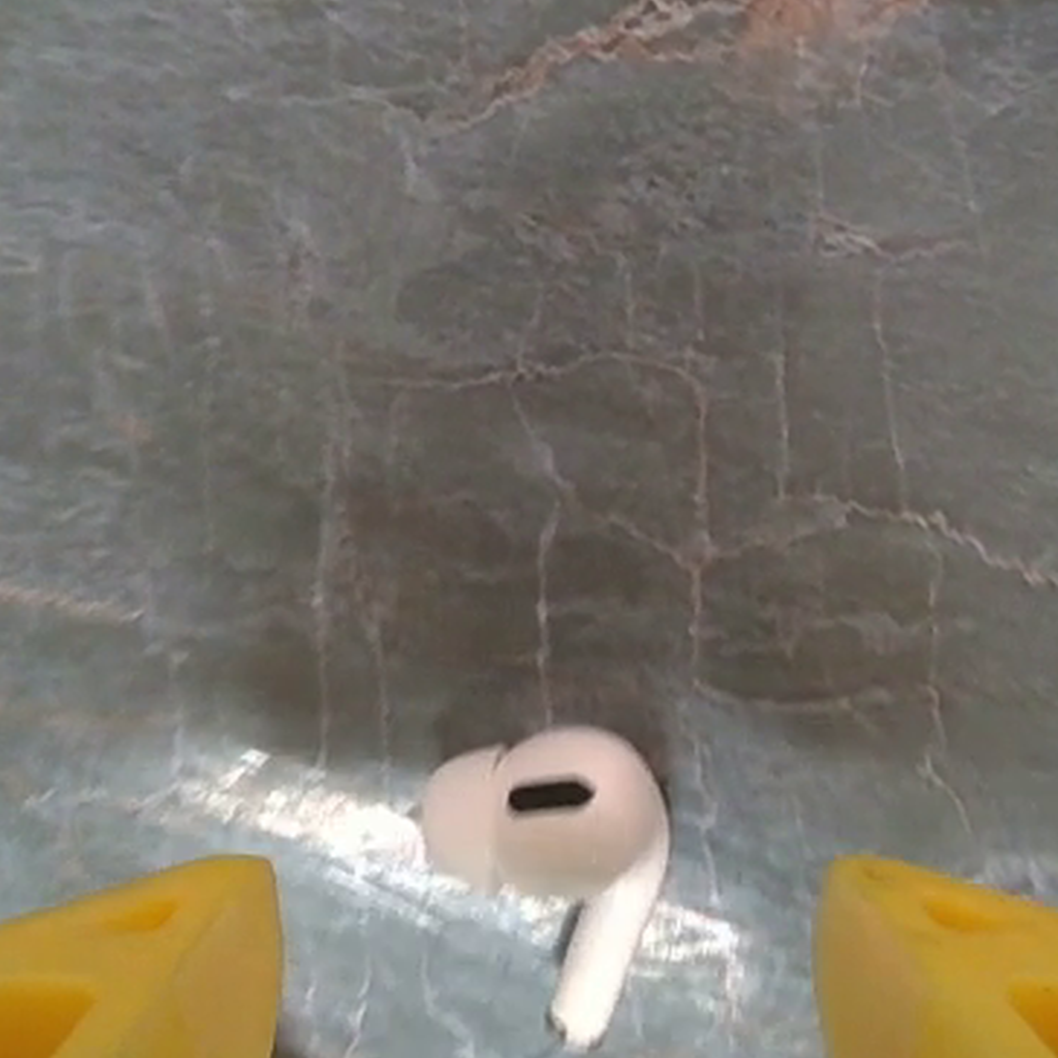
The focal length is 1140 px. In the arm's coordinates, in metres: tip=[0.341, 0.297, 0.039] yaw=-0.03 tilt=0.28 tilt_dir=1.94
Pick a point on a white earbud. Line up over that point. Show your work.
White earbud: pixel (553, 815)
Where the gripper would land: (556, 861)
Gap right in the image ≈ 0.000 m
Gap up in the image ≈ 0.004 m
Image right, in the arm's axes = (cos(yaw), sin(yaw)) = (cos(-0.03), sin(-0.03)) = (1.000, -0.030)
Image up, in the arm's axes = (-sin(yaw), cos(yaw)) = (0.030, 1.000)
Move = gap right × image right + gap up × image up = 0.000 × (1.000, -0.030) + 0.004 × (0.030, 1.000) = (0.000, 0.004) m
Target = tip + move = (0.341, 0.297) + (0.000, 0.004) = (0.341, 0.301) m
Distance to move = √(0.000² + 0.004²) = 0.004 m
Lined up already (within 0.02 m)? 0.004 < 0.02, so yes
